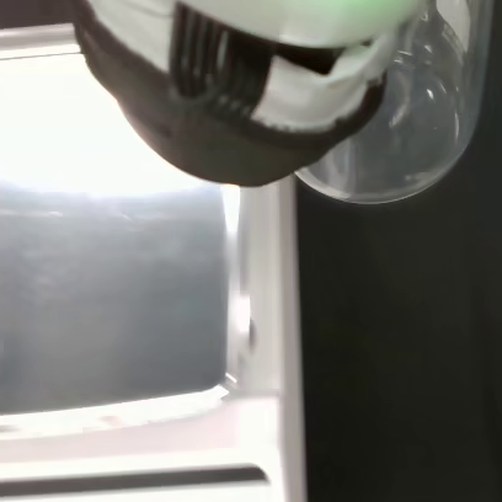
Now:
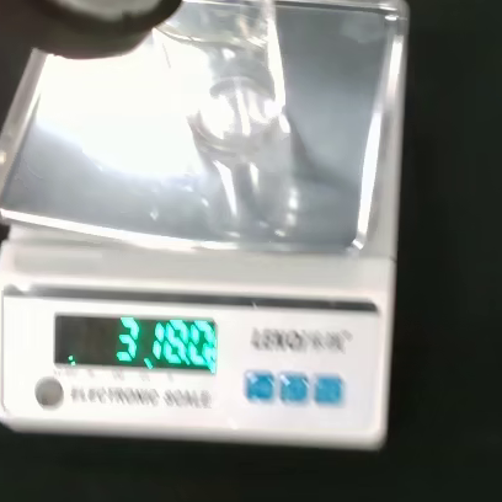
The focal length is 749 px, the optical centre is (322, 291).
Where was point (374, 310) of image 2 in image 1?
[262, 477]
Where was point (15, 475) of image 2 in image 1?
out of view
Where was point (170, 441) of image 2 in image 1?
out of view
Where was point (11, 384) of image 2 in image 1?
out of view
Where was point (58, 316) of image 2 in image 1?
out of view
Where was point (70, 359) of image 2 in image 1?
out of view
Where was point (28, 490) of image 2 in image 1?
out of view
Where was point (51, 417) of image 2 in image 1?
out of view
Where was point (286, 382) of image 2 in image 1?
out of view
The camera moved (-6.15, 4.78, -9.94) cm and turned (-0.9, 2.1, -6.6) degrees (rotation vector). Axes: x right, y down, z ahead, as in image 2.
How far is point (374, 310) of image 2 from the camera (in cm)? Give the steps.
Match in image 1: (262, 477)
Lens distortion: small
With the camera's turn undone = (262, 477) rotated by (0.9, -2.1, 6.6) degrees = (214, 456)
Disparity in x = 214 - 374 = -160 px
Pixels from centre = 214 - 322 = -108 px
Depth = (focal length · move right - pixels from centre · move ahead) / disparity = (749 · (-6.15) - (-108) · (-9.94)) / (-160) = (-4606.35 - 1073.52) / (-160) = -5679.87 / (-160) = 35.5 cm
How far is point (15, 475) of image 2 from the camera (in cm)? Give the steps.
Match in image 1: out of view, so can't triangulate
Depth ≈ 39.6 cm
